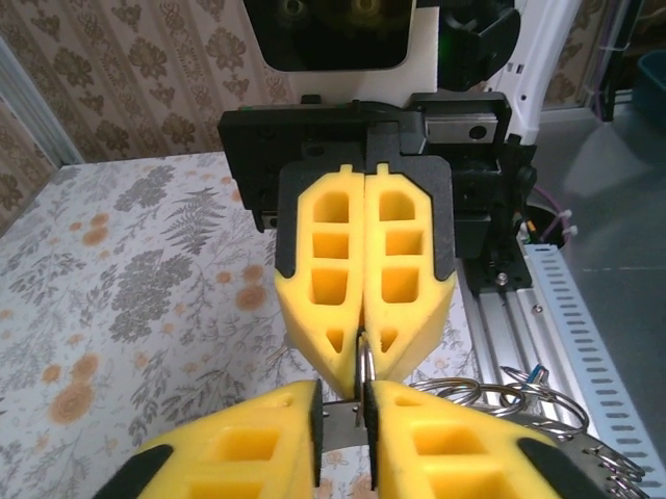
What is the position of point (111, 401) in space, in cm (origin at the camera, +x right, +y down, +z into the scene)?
(-24.0, 16.2, 42.9)

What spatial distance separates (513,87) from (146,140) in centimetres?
70.2

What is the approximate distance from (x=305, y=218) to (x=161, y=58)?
71.7cm

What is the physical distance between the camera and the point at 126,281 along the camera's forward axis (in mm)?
552

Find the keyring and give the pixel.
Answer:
[364, 364]

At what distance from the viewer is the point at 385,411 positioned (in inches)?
2.90

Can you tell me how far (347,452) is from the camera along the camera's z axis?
14.49 inches

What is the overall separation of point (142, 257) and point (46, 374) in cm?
18.7

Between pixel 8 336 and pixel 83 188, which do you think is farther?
pixel 83 188

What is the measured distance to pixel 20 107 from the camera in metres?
0.735

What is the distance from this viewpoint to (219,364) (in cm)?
44.6

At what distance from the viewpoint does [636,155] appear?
603mm

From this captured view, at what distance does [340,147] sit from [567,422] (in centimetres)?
36.3

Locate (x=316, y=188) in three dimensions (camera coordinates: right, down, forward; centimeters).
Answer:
(-0.6, -1.9, 12.4)

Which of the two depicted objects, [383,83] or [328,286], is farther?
[383,83]

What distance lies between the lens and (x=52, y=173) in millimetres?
803

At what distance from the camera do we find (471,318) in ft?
1.478

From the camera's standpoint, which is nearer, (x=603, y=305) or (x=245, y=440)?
(x=245, y=440)
